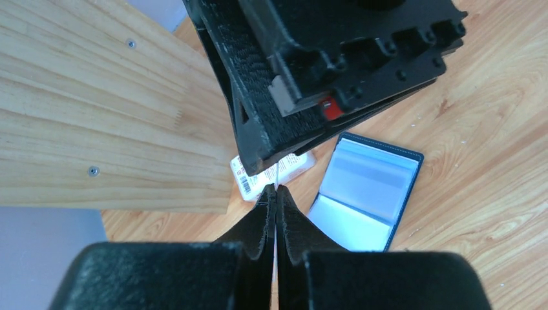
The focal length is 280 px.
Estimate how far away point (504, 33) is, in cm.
29.8
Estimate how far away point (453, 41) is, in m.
0.10
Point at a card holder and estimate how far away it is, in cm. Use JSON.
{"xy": [358, 206], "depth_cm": 32.6}
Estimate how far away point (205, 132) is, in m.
0.37
